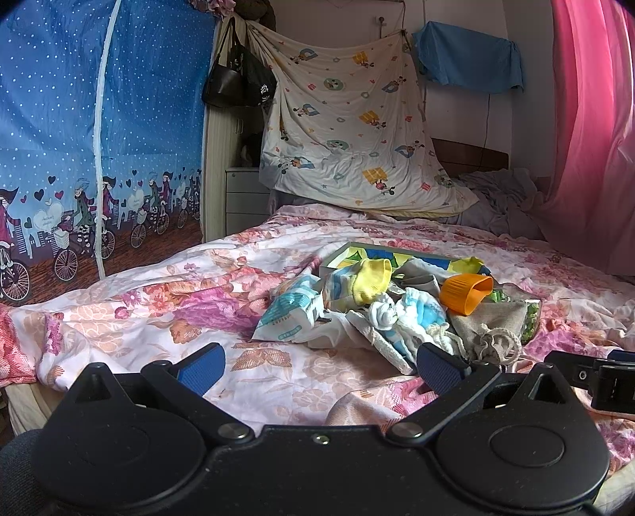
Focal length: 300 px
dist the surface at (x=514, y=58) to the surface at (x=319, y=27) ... 139 cm
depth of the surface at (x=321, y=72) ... 155 cm
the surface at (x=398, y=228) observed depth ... 121 cm
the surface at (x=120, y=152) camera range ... 73 cm
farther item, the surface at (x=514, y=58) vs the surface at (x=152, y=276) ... The surface at (x=514, y=58)
